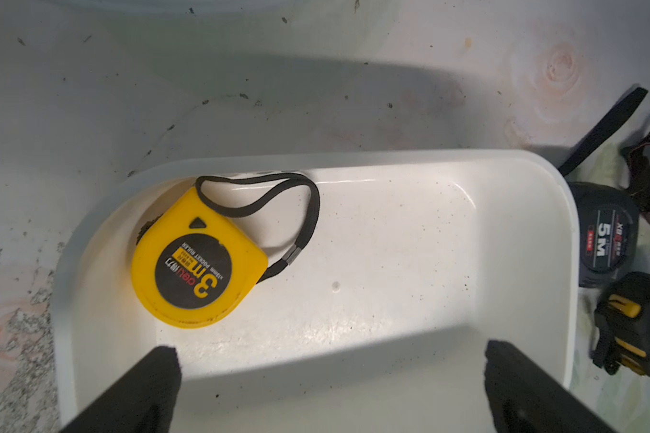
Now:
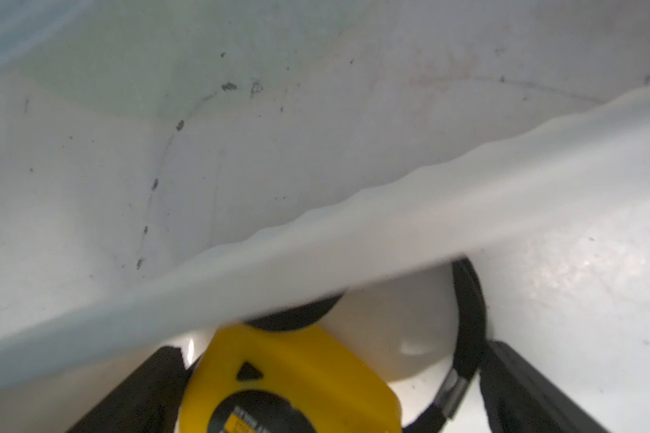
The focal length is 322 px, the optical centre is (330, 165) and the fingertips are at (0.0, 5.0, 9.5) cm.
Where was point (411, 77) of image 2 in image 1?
[329, 131]
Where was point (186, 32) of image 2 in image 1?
[230, 59]
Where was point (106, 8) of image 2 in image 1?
[185, 21]
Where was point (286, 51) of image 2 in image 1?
[279, 94]
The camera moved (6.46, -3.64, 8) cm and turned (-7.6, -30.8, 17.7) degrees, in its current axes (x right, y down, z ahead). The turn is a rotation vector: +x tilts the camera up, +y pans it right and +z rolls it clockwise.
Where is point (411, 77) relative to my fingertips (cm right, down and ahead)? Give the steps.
Same point in image 1: (329, 131)
Lens distortion: small
Corrected for the turn = (329, 131) rotated by (7.6, 30.8, -17.7) degrees = (499, 50)
Parallax in x = 499 - 411 = 88 px
Pixels from centre = 499 - 330 = 169 px
Depth = (focal length * move right - pixels from centre * move ahead) / parallax = (322 * 6.46 - 169 * 8) / 88 = (2080.12 - 1352) / 88 = 728.12 / 88 = 8.3 cm
Right of the camera ~ 2.1 cm
Down from the camera ~ -2.1 cm
Offset = (right, down, depth) - fingertips = (2.1, -2.1, 8.3) - (0.0, 5.0, 9.5) = (2.1, -7.1, -1.2) cm
Between the fingers? no
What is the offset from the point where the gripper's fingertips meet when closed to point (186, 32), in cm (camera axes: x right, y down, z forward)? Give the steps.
Same point in image 1: (230, 59)
Lens distortion: small
Corrected for the turn = (230, 59) rotated by (7.6, 30.8, -17.7) degrees = (370, 24)
Parallax in x = 370 - 186 = 184 px
Pixels from centre = 370 - 330 = 40 px
Depth = (focal length * move right - pixels from centre * move ahead) / parallax = (322 * 6.46 - 40 * 8) / 184 = (2080.12 - 320) / 184 = 1760.12 / 184 = 9.6 cm
Right of the camera ~ -4.3 cm
Down from the camera ~ -3.7 cm
Offset = (right, down, depth) - fingertips = (-4.3, -3.7, 9.6) - (0.0, 5.0, 9.5) = (-4.3, -8.7, 0.1) cm
Between the fingers? no
